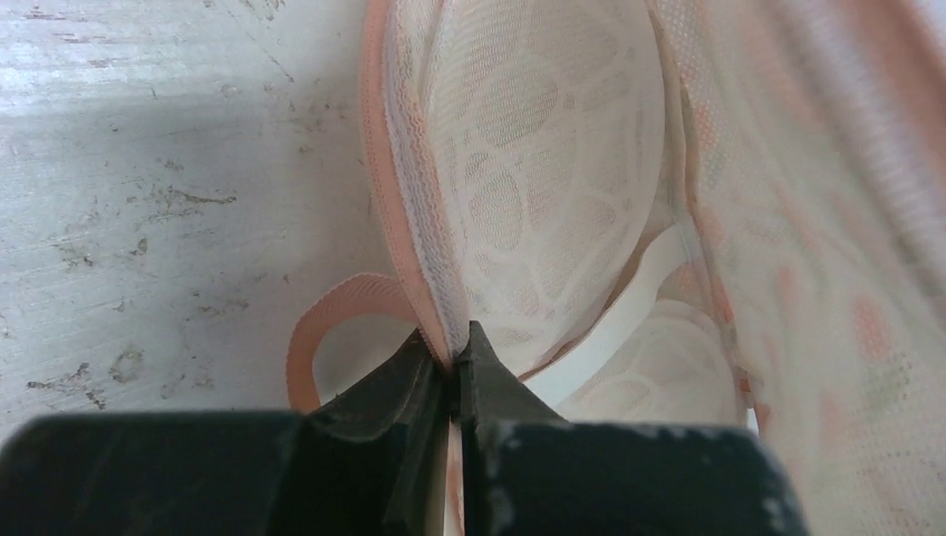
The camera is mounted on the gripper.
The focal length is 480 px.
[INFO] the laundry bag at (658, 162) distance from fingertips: 12.2 centimeters
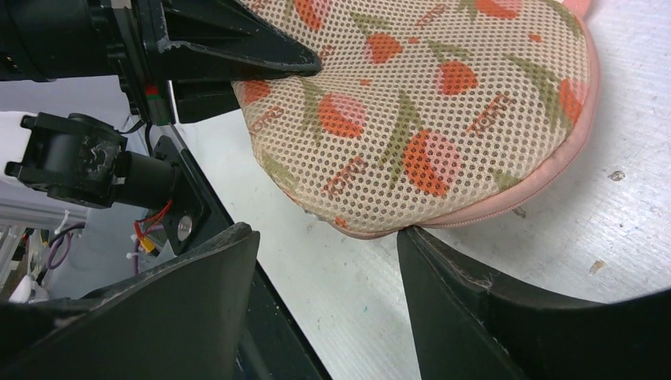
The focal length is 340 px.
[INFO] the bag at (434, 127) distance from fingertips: 6.4 centimeters
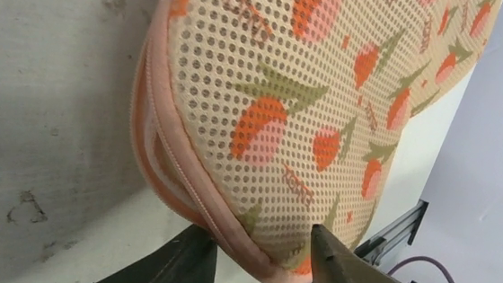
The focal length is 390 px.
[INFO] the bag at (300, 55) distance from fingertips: 6.5 centimeters
